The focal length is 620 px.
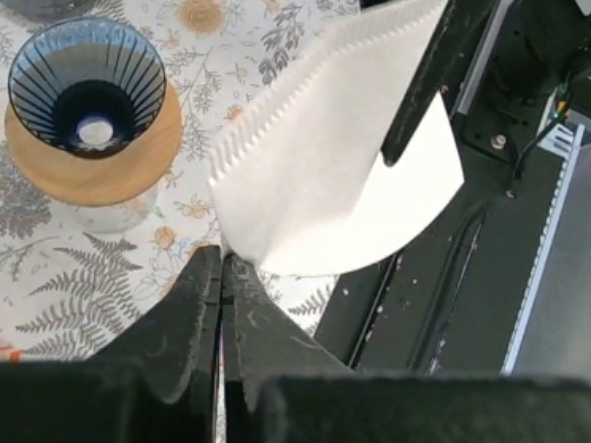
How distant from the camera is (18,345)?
0.492 meters

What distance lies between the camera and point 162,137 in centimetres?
41.5

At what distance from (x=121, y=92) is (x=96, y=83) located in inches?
0.77

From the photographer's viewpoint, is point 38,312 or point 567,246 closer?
point 38,312

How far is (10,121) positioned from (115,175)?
81 millimetres

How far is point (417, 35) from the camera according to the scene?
0.473 feet

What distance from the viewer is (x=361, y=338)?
0.559 meters

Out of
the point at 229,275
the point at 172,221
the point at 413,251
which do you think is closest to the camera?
the point at 229,275

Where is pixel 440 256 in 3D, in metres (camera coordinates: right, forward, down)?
(0.133, 0.595, 0.032)

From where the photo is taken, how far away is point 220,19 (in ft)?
2.040

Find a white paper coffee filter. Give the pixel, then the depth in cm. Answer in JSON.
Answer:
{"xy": [336, 167], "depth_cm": 16.0}

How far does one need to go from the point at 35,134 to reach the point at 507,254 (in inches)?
17.51

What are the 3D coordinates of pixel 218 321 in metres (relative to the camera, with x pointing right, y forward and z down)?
(-0.013, 0.100, 0.016)

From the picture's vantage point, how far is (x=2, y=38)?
564 mm

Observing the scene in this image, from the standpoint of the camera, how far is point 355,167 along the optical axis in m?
0.165

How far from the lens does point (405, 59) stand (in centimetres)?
14.7

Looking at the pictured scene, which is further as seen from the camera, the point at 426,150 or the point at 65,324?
the point at 65,324

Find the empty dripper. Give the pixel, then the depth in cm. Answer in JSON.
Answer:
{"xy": [94, 97], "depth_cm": 42.0}
